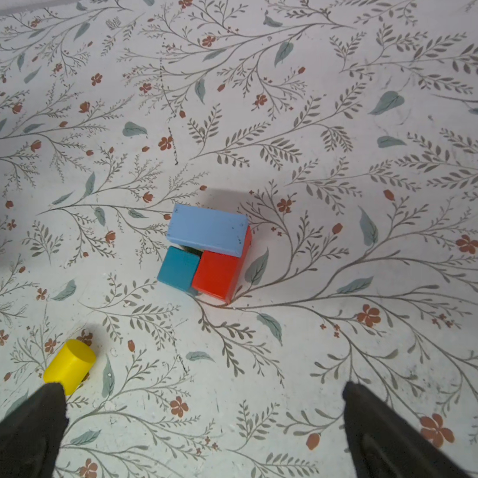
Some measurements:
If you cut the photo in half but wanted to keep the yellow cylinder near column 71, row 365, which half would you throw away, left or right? right
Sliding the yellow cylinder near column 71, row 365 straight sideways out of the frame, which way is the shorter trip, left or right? left
